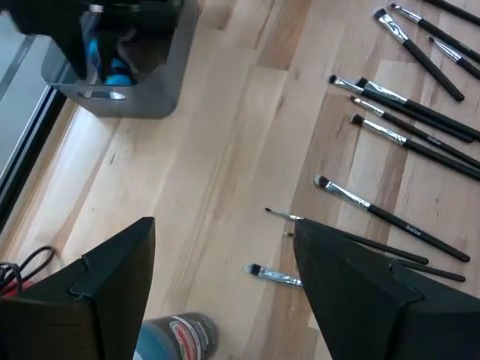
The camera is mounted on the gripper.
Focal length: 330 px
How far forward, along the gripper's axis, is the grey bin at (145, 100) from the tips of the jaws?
approx. 25.9 centimetres
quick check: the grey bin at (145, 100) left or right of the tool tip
left
